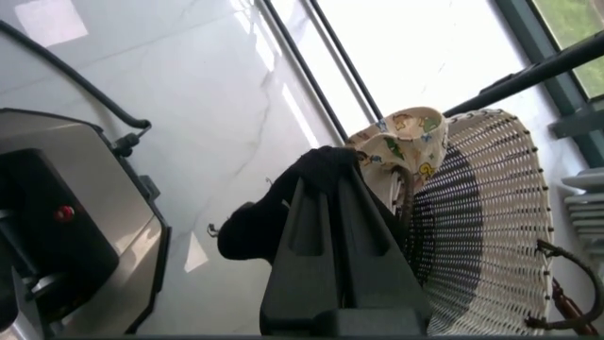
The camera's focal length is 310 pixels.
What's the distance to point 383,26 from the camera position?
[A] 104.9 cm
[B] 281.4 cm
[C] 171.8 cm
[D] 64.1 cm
[A] 104.9 cm
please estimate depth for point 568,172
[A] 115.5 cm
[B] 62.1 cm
[A] 115.5 cm
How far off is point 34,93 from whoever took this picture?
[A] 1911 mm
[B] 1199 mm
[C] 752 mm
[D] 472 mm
[C] 752 mm
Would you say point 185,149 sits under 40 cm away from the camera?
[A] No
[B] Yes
[A] No
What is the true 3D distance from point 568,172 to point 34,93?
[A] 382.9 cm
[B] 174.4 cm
[B] 174.4 cm
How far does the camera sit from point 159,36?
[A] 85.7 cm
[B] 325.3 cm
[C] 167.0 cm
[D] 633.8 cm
[A] 85.7 cm
